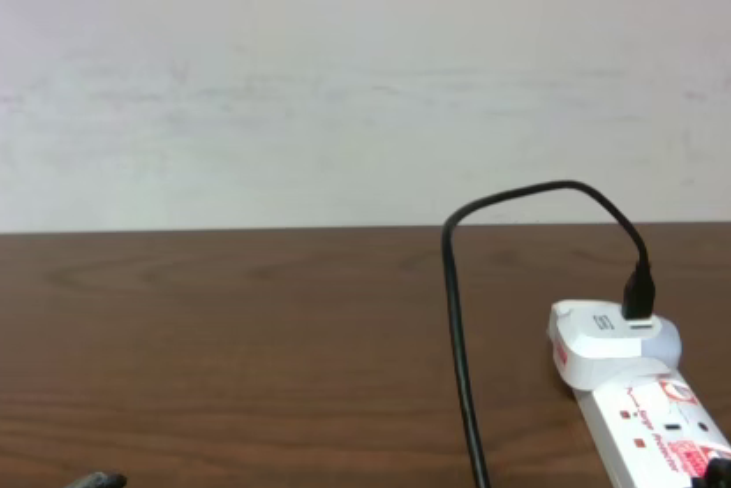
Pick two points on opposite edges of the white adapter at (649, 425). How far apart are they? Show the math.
True span: about 6.4 cm
Opposite edges: (598, 449), (699, 403)
Span in the image = sqrt((699 - 598)^2 + (449 - 403)^2) = 111 px
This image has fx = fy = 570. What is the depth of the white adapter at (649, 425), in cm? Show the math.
Depth = focal length * true span / span in the image = 570 * 6.4 / 111 = 32.9 cm
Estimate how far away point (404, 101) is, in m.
0.55
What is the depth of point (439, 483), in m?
0.31
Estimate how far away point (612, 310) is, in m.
0.35
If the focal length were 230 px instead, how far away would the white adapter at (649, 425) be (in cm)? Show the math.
Depth = focal length * true span / span in the image = 230 * 6.4 / 111 = 13.3 cm
